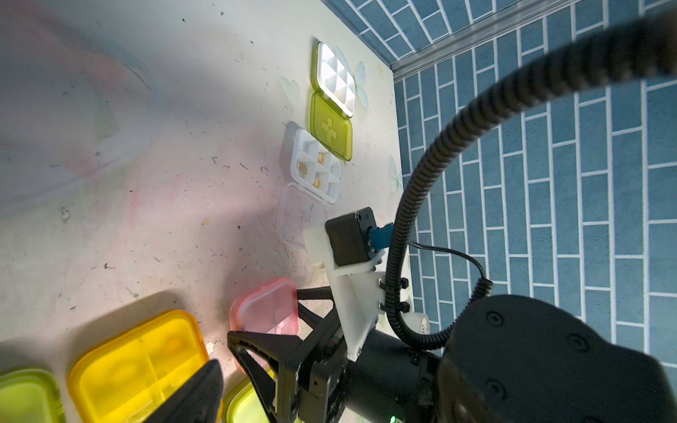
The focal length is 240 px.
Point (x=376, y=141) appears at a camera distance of 49.8 centimetres.
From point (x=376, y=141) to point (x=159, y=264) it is 43.5 centimetres.
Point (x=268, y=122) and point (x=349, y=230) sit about 19.5 centimetres from each other.
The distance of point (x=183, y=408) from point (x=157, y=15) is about 25.7 centimetres.
